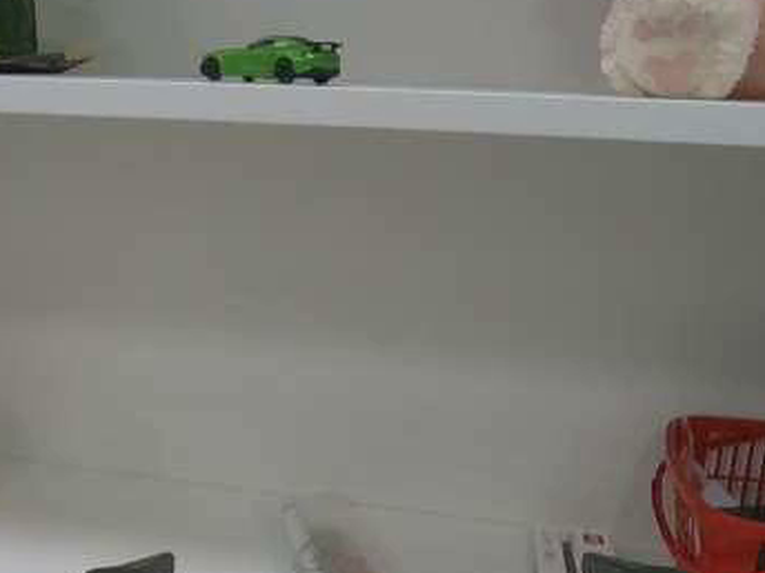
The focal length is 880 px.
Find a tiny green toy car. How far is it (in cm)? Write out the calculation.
Position in the image: (279, 58)
Endpoints: (203, 59), (339, 59)
Apparent size = 339 - 203 = 136 px
True size ≈ 7.7 cm
Depth = focal length · true size / apparent size = 880 · 7.7 / 136 = 49.8 cm
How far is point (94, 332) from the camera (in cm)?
75.5
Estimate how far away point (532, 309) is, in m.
0.666
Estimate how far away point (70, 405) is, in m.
0.784
